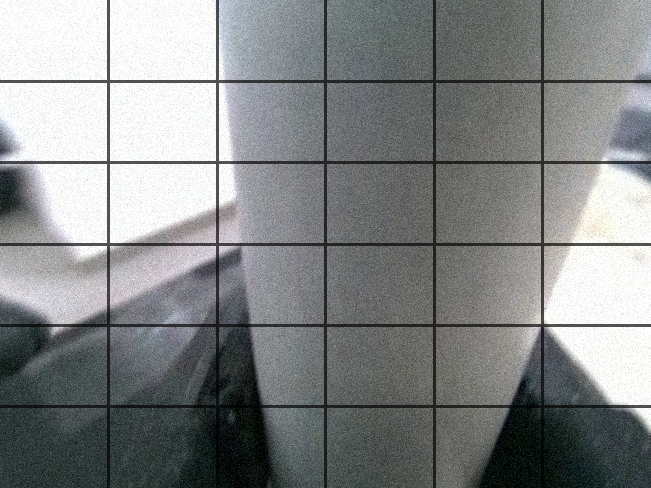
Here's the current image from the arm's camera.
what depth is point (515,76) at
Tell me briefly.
Approximately 39 millimetres.
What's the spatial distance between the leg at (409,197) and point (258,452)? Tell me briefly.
My estimate is 44 millimetres.
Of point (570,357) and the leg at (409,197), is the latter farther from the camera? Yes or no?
No.
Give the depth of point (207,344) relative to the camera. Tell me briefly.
The camera is 65 millimetres from point (207,344).
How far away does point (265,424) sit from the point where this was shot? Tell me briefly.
Close to 64 millimetres.
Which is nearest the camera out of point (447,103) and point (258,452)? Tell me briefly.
Point (447,103) is nearer the lens.
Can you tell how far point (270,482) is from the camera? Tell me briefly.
68 millimetres from the camera.
